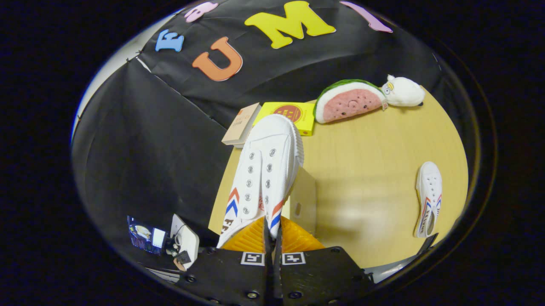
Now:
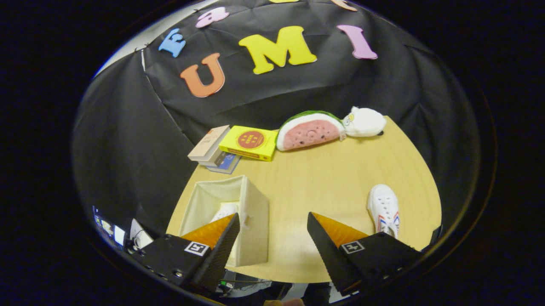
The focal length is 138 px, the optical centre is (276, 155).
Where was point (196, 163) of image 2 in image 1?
[231, 147]
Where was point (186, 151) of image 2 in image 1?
[219, 136]
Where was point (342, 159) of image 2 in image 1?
[386, 131]
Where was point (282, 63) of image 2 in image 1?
[300, 36]
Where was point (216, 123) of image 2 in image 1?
[245, 103]
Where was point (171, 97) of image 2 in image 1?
[190, 87]
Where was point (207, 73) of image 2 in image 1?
[221, 57]
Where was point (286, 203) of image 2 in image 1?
[335, 182]
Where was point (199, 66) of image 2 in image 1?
[210, 53]
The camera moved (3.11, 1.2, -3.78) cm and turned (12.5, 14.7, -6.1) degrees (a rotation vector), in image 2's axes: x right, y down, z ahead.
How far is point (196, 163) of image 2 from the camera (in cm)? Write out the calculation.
Match in image 1: (231, 147)
Lens distortion: too large to triangulate
Depth by eye: about 108.9 cm
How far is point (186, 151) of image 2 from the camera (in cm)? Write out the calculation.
Match in image 1: (219, 136)
Lens distortion: too large to triangulate
Depth by eye: about 101.1 cm
